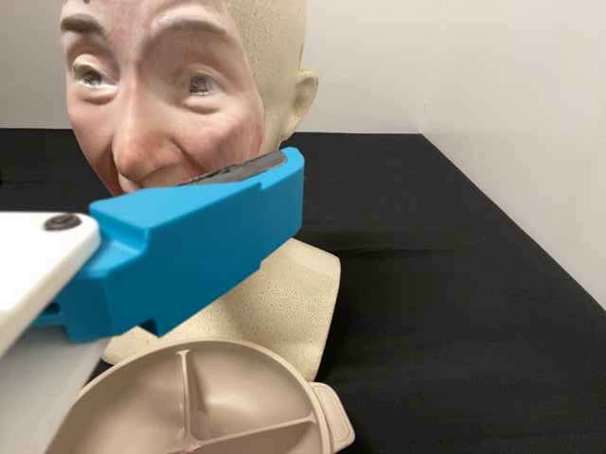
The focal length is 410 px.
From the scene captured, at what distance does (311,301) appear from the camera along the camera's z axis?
1.215 ft

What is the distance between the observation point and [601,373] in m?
0.373

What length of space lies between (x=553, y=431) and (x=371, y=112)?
0.819 metres

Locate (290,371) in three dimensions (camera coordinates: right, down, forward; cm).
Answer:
(-0.9, 10.8, 31.2)

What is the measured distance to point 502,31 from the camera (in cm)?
68.3

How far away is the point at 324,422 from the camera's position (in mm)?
277

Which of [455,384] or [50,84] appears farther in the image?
[50,84]

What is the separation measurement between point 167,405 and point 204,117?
0.228 meters

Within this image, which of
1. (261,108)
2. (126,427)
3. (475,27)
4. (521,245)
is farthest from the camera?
(475,27)

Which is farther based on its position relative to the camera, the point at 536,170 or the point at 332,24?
the point at 332,24

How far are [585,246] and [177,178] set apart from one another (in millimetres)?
485

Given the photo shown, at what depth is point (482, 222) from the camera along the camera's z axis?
61.6 centimetres

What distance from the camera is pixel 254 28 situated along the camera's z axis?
0.746 feet

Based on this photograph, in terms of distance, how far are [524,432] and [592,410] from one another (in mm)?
67

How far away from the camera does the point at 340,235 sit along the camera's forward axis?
59.0 cm

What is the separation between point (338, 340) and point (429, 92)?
761mm

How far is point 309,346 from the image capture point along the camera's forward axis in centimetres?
35.6

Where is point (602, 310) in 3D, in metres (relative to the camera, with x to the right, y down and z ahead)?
(0.317, 0.088, 0.441)

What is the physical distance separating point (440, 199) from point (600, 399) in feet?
1.277

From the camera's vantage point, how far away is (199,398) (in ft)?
1.077

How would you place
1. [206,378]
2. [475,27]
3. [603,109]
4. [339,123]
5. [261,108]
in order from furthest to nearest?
[339,123], [475,27], [603,109], [206,378], [261,108]

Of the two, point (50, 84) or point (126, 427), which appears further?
point (50, 84)

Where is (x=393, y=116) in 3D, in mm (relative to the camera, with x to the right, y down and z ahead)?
(222, -272, 1014)
